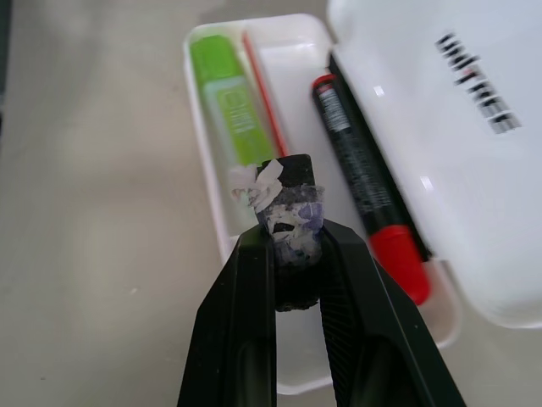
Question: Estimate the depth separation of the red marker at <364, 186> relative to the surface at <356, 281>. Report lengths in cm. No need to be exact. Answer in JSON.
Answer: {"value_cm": 9}

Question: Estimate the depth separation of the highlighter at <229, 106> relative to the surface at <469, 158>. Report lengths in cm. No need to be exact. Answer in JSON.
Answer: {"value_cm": 4}

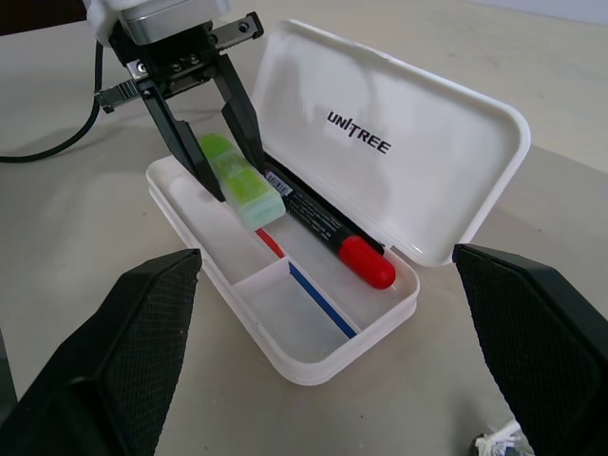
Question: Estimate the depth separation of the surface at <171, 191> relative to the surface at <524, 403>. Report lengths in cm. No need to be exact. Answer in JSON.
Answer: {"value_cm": 20}

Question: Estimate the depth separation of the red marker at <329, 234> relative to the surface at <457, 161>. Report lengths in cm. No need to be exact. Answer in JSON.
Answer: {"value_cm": 4}

